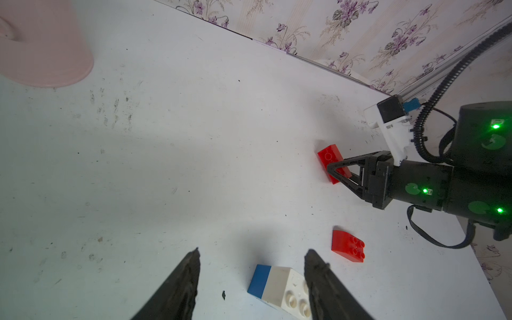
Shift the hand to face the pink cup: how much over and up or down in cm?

Shift it 21.8 cm left and 9.5 cm up.

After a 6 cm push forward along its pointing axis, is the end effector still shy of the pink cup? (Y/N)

Y

